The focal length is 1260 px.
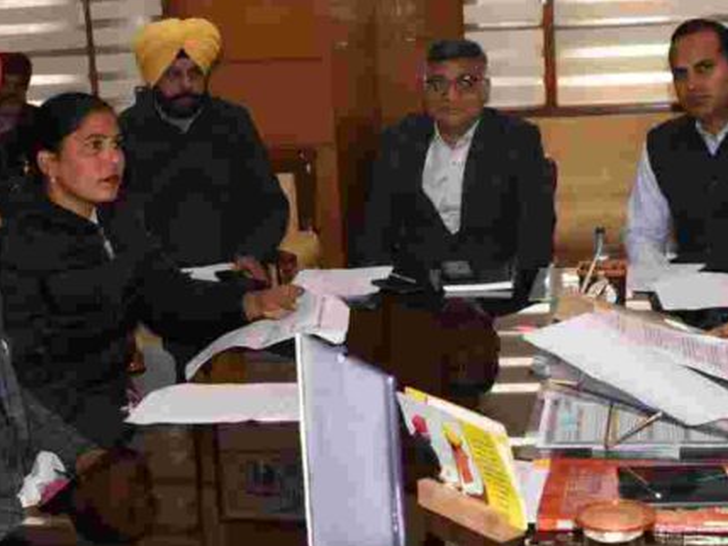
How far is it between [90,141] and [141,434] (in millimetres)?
940

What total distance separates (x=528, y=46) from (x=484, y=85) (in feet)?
7.21

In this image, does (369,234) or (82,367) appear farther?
(369,234)

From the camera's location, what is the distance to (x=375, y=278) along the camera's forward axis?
303cm

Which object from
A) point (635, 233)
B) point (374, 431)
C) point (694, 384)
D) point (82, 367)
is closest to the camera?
point (374, 431)

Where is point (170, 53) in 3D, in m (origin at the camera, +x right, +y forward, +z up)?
(-0.63, 4.13, 0.71)

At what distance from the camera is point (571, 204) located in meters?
5.60

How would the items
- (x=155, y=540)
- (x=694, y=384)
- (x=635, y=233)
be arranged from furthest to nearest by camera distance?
(x=635, y=233), (x=694, y=384), (x=155, y=540)

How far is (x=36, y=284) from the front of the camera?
257 cm

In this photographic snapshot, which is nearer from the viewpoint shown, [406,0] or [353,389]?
[353,389]

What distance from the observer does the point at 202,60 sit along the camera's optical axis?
421cm

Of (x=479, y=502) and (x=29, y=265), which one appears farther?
(x=29, y=265)

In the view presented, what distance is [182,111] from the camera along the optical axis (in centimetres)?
414

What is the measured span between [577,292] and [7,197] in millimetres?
1217

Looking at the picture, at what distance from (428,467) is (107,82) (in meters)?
4.82

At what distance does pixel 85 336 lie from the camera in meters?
2.59

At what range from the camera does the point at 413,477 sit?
1.68 metres

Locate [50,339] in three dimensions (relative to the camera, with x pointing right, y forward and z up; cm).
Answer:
(-62, 256, -13)

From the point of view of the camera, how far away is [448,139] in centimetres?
386

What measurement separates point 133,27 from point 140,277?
3.46 m

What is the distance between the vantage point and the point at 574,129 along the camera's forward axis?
5615 millimetres

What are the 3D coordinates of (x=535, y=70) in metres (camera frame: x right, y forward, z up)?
(0.80, 5.89, 0.95)

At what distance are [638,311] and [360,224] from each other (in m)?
2.90
